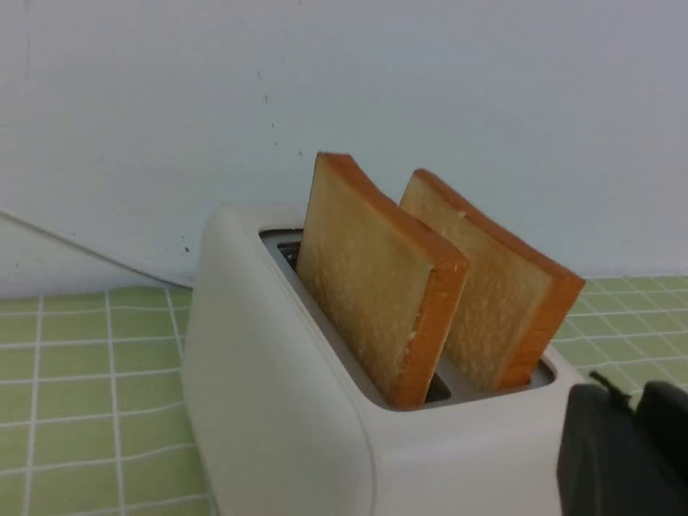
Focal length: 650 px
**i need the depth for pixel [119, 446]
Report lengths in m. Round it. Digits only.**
0.45

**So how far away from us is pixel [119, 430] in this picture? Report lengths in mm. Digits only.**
459

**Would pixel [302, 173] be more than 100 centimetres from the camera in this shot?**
Nope.

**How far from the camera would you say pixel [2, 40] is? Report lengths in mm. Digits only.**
466

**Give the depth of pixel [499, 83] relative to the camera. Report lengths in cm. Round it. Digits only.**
62

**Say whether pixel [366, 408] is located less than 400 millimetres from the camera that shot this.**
Yep.

